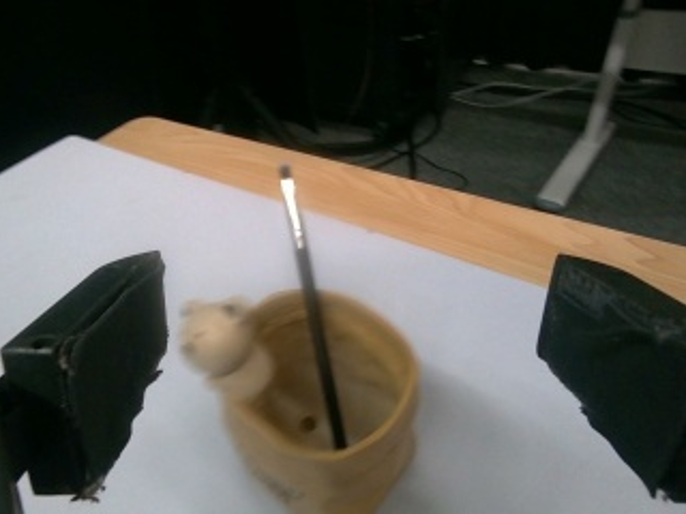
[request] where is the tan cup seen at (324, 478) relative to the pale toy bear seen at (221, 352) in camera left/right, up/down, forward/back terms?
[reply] Right by 34 mm, down by 42 mm, back by 2 mm.
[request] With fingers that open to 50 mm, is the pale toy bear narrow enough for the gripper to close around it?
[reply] Yes.
